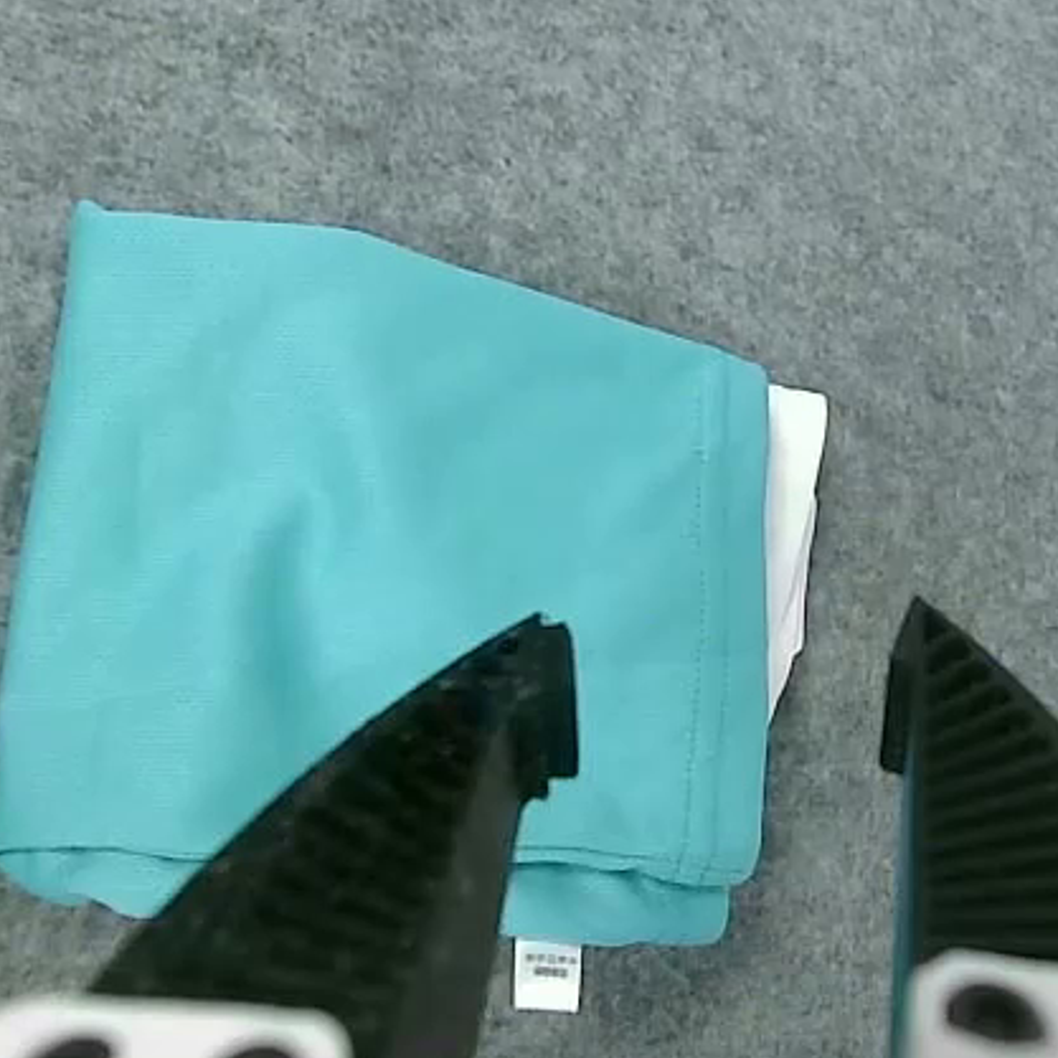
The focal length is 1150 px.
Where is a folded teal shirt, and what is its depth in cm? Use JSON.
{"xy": [356, 531], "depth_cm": 25.4}
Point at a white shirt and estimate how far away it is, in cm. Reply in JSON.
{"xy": [792, 506], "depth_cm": 31.7}
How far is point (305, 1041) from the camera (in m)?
0.074
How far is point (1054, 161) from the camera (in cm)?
40.3
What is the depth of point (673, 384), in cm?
28.6
